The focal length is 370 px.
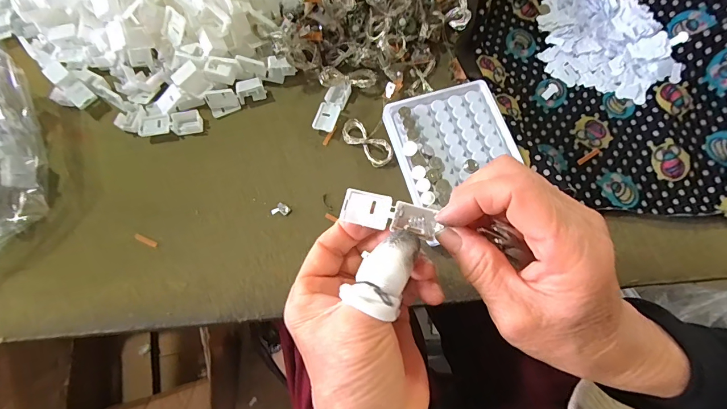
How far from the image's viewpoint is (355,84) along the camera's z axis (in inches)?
13.73

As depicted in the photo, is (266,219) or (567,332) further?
(266,219)

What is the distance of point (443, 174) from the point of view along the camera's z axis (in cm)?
30.5

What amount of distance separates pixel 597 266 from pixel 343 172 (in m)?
0.22

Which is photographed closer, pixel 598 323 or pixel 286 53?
pixel 598 323

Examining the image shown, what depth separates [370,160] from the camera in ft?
1.08

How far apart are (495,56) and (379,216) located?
0.789ft

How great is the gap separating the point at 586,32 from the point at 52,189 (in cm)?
51.9

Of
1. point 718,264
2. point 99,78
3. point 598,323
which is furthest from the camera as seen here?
point 99,78

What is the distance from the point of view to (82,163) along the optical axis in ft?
1.12

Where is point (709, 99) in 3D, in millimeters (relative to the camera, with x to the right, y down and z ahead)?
(305, -92, 324)

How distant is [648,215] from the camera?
304 mm

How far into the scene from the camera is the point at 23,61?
1.258 ft

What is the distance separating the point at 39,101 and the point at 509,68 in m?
0.46

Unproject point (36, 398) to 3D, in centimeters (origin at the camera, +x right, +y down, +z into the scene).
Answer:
(-64.3, 38.1, 72.1)

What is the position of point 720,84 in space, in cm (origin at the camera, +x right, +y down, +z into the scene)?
(31.1, -10.5, 31.9)

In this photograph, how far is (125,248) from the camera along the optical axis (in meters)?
0.31

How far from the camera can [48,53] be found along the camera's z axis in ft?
1.20

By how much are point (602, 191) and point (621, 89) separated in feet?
0.35

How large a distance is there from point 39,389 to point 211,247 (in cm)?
74.2

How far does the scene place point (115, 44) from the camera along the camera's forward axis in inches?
13.05

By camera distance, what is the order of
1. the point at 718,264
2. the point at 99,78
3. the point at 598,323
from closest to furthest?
the point at 598,323, the point at 718,264, the point at 99,78

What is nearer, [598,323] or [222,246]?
[598,323]
